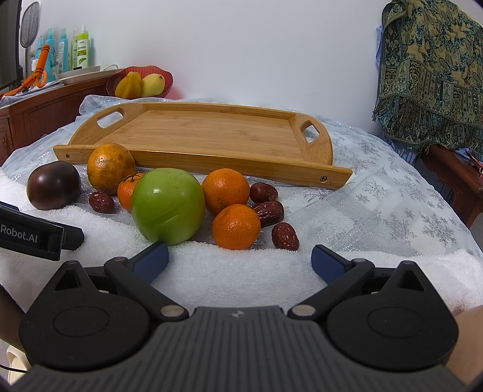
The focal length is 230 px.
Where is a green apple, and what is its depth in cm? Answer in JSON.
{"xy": [168, 197], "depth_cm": 14.4}
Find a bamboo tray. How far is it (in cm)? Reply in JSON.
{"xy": [195, 138], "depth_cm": 31.0}
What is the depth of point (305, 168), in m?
0.223
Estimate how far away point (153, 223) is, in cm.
14.5
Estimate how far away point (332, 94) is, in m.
0.685
